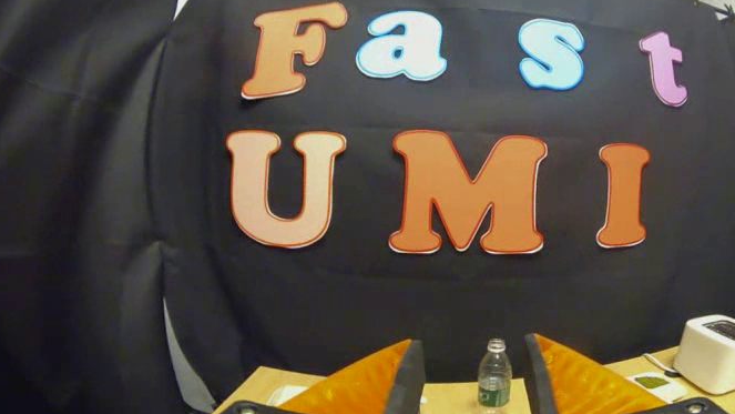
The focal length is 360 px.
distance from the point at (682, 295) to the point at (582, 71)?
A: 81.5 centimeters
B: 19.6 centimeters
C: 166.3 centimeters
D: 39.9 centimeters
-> A
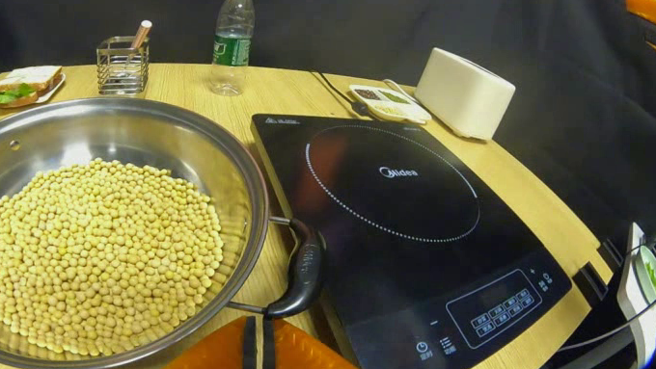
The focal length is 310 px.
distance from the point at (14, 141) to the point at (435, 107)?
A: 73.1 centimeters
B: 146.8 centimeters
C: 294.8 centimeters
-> A
